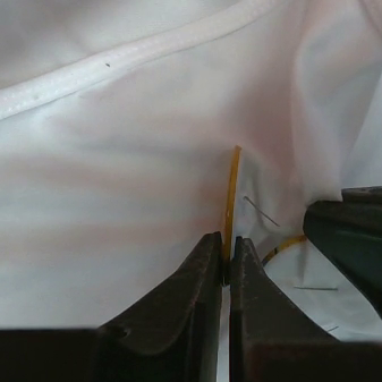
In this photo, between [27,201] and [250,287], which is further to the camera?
[27,201]

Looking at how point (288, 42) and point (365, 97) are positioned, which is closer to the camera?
point (365, 97)

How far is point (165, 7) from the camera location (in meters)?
0.149

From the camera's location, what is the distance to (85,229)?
0.153 metres

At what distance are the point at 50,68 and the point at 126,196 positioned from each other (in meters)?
0.048

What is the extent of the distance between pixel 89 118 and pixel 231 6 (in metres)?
0.062

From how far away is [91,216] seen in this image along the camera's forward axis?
15.3cm

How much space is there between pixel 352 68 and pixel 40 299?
122mm

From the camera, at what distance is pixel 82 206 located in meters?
0.153

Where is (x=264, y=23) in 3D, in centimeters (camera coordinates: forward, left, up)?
(15.1, -2.6, 5.9)

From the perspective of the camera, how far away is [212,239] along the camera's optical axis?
0.139 m

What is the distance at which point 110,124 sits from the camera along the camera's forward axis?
0.492ft

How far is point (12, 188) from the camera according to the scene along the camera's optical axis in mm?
150

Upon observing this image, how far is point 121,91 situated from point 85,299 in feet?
0.233

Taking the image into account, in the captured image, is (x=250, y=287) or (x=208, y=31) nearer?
(x=250, y=287)

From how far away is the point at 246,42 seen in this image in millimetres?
151

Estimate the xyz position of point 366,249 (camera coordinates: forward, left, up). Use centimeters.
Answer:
(10.1, -4.2, -1.4)

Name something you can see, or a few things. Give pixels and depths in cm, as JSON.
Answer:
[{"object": "brooch", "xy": [233, 195], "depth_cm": 15.1}]
